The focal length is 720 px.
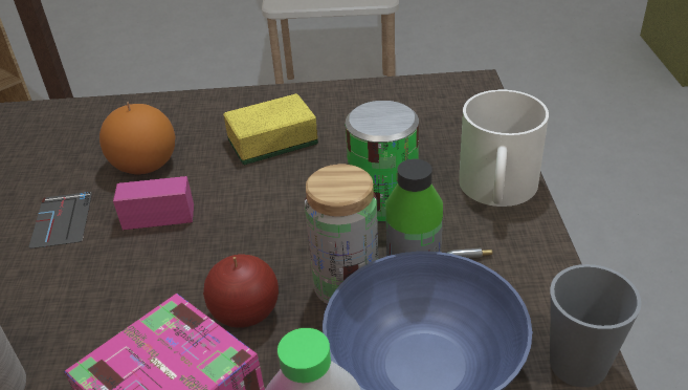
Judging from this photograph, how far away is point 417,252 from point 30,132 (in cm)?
56.8

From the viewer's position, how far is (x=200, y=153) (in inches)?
34.74

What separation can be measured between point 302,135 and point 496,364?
39.3 centimetres

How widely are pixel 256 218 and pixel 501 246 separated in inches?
10.31

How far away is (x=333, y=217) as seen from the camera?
601 millimetres

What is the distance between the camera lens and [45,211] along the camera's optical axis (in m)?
0.809

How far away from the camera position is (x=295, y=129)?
0.859m

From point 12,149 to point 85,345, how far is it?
1.203ft

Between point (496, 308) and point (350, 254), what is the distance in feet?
0.443

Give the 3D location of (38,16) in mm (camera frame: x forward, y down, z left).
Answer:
(2291, -554, 949)

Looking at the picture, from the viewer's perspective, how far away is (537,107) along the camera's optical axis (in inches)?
30.17

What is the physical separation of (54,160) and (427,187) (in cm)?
50.1

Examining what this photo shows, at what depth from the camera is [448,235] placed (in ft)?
2.434

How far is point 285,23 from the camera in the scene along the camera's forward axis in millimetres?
2726

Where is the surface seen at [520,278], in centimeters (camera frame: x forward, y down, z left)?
(68.7, 8.1, -17.1)

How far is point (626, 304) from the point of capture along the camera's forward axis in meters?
0.564

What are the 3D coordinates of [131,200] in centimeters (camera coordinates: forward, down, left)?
(75.3, 0.6, 21.9)

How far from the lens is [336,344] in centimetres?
58.8
